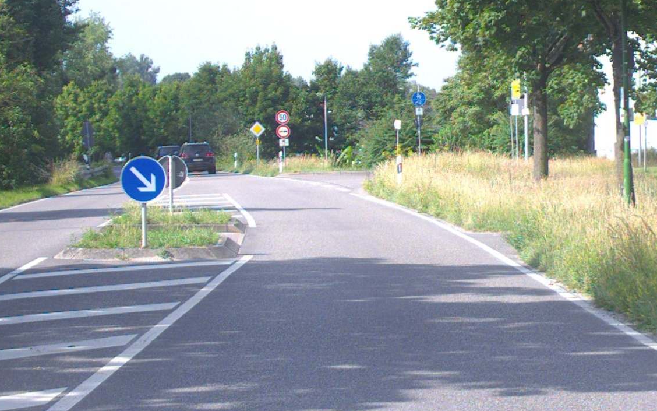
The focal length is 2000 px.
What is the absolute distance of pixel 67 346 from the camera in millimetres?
15463

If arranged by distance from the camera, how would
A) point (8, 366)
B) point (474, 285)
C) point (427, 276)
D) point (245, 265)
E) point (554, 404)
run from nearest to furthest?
point (554, 404), point (8, 366), point (474, 285), point (427, 276), point (245, 265)

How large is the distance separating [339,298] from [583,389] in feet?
24.5

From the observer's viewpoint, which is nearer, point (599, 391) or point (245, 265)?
point (599, 391)

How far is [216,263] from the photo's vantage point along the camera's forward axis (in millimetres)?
25220

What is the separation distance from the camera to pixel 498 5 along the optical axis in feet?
109

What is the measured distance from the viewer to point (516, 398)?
12293mm

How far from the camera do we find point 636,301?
17.4m

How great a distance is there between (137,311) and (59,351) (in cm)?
344

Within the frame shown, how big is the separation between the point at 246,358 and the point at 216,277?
8380 millimetres

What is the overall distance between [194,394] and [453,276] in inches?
438

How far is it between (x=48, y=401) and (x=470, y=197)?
95.8ft

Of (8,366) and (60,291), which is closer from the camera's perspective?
(8,366)

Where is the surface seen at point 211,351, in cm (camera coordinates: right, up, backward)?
(-88, -109, -1508)

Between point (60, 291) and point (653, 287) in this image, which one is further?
point (60, 291)

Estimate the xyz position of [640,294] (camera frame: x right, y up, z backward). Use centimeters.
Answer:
(272, -77, -1727)

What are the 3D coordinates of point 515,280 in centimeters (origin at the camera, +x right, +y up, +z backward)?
(215, -85, -2285)

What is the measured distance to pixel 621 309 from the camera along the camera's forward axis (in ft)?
60.7

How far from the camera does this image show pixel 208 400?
12222mm

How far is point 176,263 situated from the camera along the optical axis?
83.0 feet

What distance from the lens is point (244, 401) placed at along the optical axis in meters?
12.0

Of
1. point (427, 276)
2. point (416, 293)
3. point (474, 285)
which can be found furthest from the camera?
point (427, 276)

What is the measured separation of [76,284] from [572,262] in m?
5.72
